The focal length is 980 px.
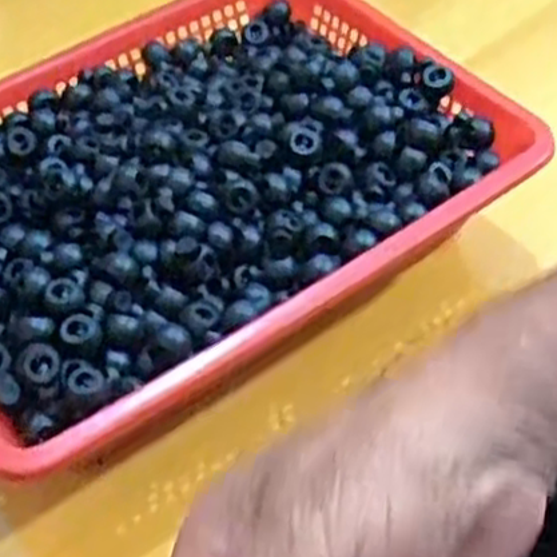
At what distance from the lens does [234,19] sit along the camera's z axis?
0.568m

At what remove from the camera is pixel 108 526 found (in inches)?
17.05

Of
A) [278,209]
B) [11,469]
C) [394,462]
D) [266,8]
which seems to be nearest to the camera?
[394,462]

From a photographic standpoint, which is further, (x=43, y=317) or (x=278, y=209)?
(x=278, y=209)

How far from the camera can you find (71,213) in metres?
0.455

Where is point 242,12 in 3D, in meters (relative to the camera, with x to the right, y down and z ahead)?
(-0.021, -0.158, 0.569)

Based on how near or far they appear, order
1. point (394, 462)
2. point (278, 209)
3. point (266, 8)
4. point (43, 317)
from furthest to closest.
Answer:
point (266, 8)
point (278, 209)
point (43, 317)
point (394, 462)

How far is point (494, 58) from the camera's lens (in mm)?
628

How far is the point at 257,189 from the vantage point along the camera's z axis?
458 millimetres

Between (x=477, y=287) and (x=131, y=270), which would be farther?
(x=477, y=287)

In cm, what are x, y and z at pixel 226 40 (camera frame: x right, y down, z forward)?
(-3.1, -13.9, 56.3)

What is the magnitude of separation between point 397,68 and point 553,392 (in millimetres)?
278

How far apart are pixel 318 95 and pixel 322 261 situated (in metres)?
0.102

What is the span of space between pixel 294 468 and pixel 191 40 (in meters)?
0.354

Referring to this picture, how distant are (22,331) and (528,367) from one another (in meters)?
0.224

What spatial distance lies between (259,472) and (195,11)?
0.370 metres

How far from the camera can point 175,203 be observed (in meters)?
0.436

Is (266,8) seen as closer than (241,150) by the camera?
No

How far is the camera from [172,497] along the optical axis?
17.18 inches

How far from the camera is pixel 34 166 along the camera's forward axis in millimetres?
473

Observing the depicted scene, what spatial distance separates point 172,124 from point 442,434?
0.902ft

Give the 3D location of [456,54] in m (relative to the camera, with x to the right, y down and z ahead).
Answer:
(0.118, -0.150, 0.648)

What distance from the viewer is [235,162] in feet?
1.514
